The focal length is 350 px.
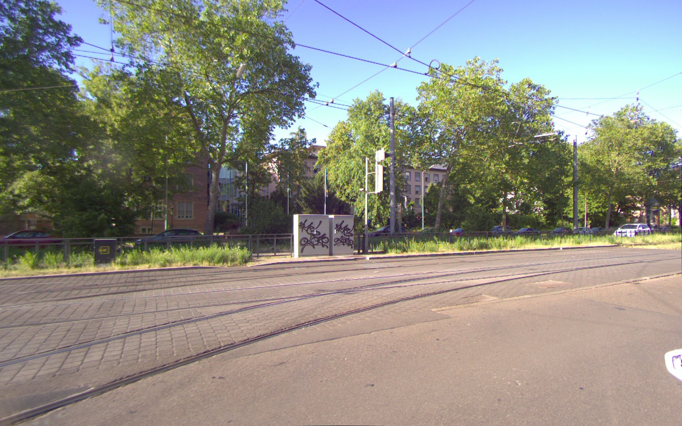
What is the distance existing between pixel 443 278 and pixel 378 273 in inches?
70.2

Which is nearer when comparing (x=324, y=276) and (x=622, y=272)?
(x=324, y=276)

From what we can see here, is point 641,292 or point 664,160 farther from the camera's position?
point 664,160

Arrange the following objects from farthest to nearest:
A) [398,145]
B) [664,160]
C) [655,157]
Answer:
[664,160]
[655,157]
[398,145]

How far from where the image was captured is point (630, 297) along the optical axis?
685cm

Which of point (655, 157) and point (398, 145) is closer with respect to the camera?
point (398, 145)

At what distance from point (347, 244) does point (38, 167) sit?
100 feet

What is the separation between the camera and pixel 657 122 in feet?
162

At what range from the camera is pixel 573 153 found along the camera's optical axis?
43.0 m

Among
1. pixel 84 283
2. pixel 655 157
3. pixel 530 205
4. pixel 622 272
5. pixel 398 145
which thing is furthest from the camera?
pixel 530 205

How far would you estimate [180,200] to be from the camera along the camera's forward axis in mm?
53899

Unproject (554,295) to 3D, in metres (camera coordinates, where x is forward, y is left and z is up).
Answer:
(7.03, -4.23, -1.54)

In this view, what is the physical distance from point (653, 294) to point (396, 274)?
551 cm

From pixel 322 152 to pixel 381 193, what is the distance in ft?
85.0

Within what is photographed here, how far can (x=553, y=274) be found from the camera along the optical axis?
30.7 ft

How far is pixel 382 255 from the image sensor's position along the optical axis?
47.2ft

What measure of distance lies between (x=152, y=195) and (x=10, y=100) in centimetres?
1790

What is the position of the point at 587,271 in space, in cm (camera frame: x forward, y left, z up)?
(1008, -704, -154)

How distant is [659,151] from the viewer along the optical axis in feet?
165

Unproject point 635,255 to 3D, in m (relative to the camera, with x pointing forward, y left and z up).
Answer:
(14.83, -12.37, -1.62)

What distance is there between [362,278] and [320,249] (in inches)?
231

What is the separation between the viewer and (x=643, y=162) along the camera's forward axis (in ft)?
148

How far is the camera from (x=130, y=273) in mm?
9763
